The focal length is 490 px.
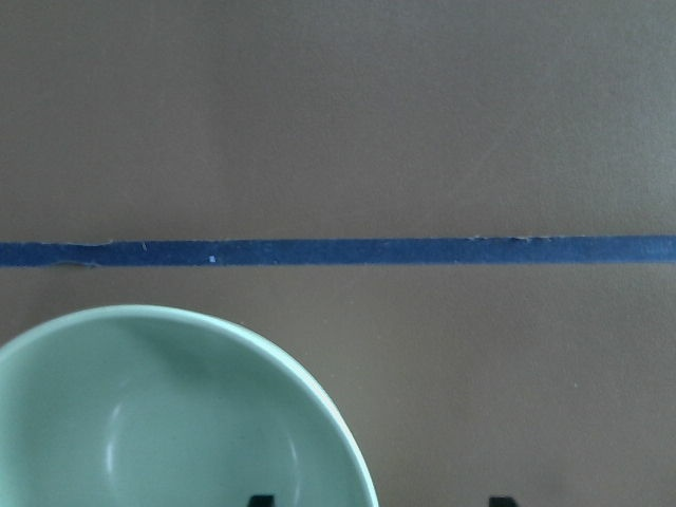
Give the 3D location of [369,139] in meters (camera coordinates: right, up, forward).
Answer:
(0.011, 0.042, 0.184)

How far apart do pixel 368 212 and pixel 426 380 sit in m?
0.07

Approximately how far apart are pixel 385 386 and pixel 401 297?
0.03 metres

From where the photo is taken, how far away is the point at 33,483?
180 mm

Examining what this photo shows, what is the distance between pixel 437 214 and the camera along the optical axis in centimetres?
18.3

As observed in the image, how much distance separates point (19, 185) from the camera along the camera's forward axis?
19.2 centimetres

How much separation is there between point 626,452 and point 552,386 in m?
0.04

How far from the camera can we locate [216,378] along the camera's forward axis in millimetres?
183

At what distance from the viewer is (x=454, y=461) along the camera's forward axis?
0.608ft

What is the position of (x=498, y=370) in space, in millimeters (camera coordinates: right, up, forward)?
(60, -45, 184)

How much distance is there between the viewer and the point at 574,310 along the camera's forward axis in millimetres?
182

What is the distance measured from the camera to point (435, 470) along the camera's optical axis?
186mm

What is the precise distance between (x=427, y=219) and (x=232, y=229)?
0.07 meters

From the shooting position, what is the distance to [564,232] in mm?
181

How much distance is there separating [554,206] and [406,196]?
55 mm

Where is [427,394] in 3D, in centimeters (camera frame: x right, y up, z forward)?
(3.3, -5.4, 18.5)

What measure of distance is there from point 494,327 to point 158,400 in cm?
13.0

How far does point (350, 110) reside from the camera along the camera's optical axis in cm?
18.4
